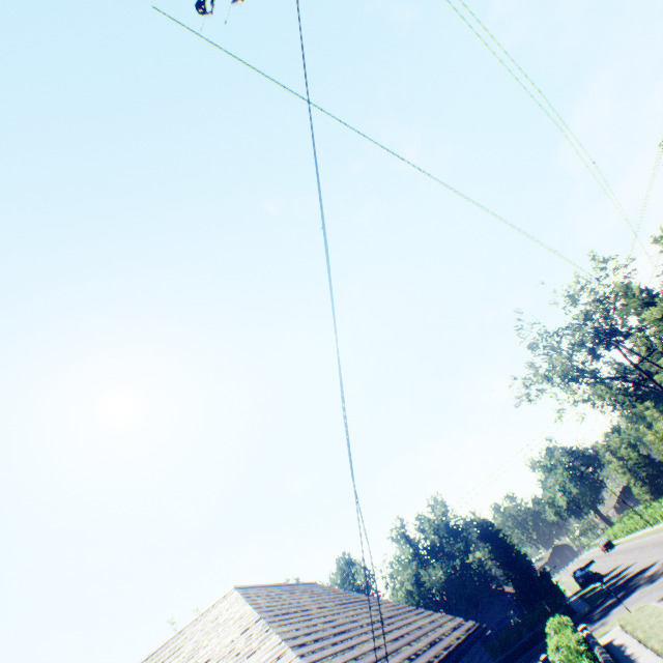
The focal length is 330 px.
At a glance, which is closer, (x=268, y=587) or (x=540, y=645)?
(x=268, y=587)

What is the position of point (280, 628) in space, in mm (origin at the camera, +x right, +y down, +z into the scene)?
(-1143, 6617, 7391)

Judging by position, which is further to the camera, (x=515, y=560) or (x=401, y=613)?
(x=515, y=560)

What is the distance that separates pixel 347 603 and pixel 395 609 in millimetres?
1786

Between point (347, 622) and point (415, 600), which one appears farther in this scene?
point (415, 600)

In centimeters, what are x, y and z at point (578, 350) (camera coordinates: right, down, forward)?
(2846, 221, 3819)

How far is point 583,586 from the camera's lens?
37688mm

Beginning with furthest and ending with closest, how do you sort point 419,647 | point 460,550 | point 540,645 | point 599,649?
point 460,550 → point 540,645 → point 599,649 → point 419,647

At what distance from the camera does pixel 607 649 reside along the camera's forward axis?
50.1 ft

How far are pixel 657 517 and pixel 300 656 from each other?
185 ft

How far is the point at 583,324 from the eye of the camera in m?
37.3

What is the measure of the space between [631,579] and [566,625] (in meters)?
17.9

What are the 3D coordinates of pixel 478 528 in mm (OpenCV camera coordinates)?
(15850, 21338, 35844)

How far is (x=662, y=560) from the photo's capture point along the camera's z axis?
23.6 m

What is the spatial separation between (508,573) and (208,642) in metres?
35.3

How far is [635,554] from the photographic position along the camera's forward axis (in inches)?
1348

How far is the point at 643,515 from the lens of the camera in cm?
4400

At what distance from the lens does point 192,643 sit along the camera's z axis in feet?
31.1

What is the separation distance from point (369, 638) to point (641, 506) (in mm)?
93445

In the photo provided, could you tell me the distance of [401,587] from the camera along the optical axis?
35812 mm

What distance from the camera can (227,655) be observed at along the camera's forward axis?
7.62m

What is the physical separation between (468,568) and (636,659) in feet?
79.3

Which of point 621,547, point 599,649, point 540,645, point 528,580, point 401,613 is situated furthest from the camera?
point 621,547
